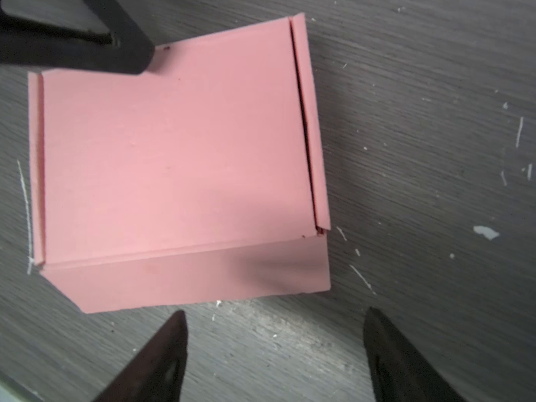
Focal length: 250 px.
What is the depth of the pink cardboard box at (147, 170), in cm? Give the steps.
True size ≈ 14.7 cm
Edges: (31, 184), (321, 151)
Apparent size = sqrt((321 - 31)^2 + (184 - 151)^2) = 292 px
Depth = focal length * true size / apparent size = 250 * 14.7 / 292 = 12.6 cm
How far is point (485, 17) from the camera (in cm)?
15.0
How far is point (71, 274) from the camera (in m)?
0.12
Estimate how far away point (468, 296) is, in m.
0.14
